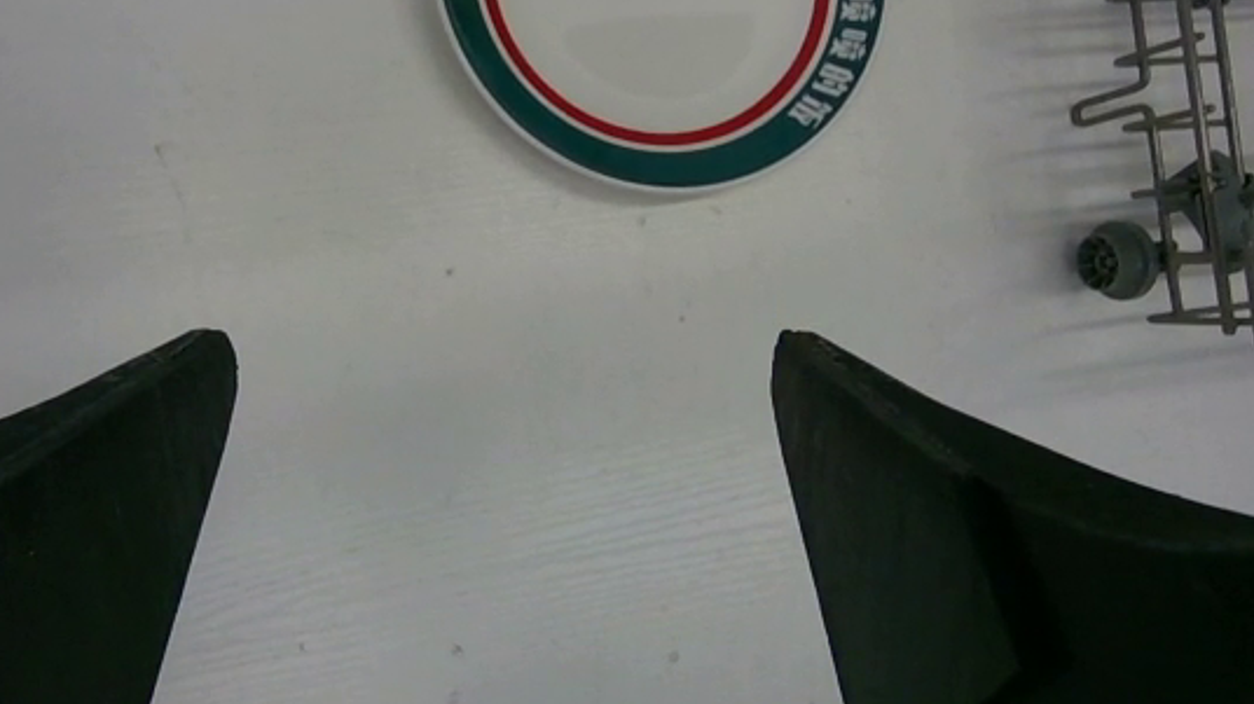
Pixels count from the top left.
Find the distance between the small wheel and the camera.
about 39.3 cm
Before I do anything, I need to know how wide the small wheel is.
about 3.4 cm
